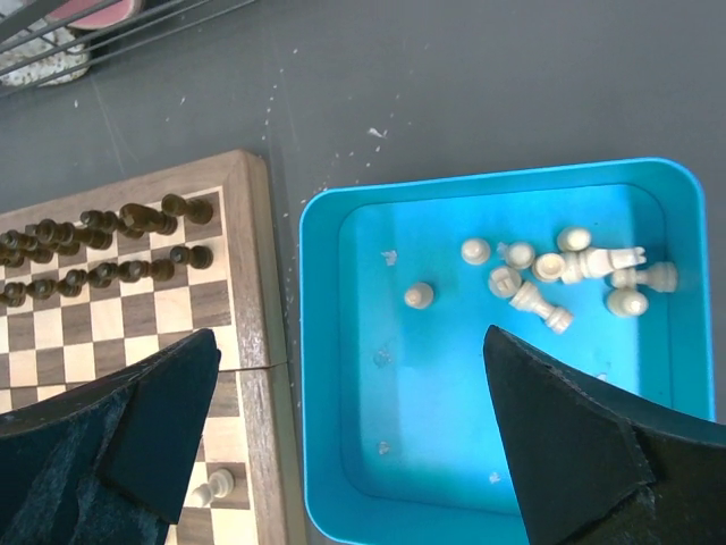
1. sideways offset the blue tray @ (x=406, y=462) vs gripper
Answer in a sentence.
The left/right displacement of the blue tray @ (x=406, y=462) relative to the tool tip is 30 millimetres right.
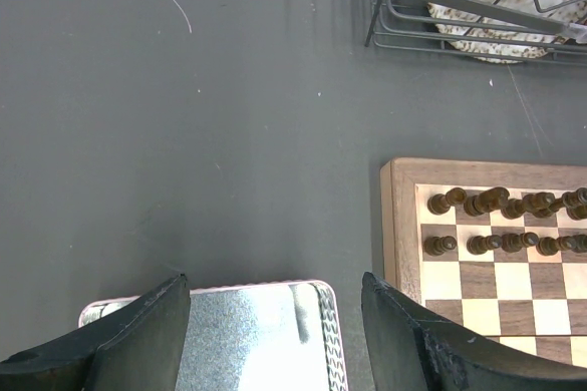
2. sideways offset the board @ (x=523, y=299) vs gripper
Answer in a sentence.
The left/right displacement of the board @ (x=523, y=299) relative to the tool tip is 201 millimetres right.
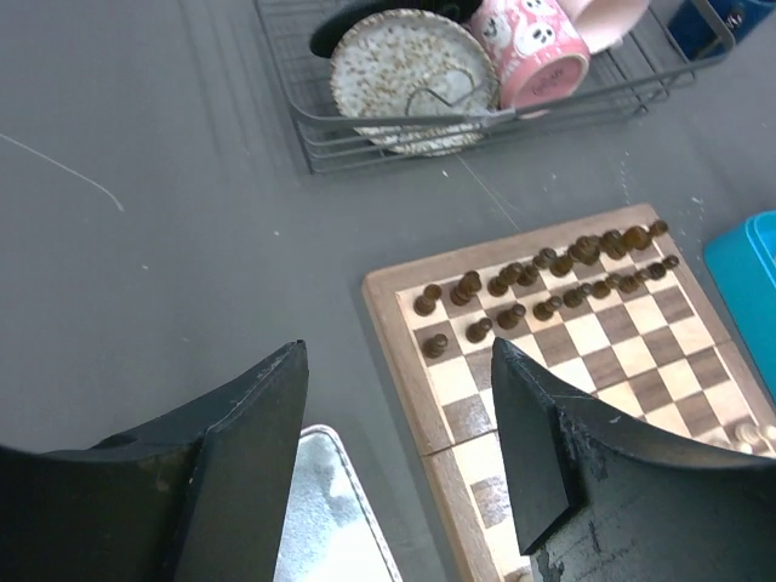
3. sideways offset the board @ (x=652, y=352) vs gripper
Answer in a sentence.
The left/right displacement of the board @ (x=652, y=352) relative to the tool tip is 211 millimetres right.
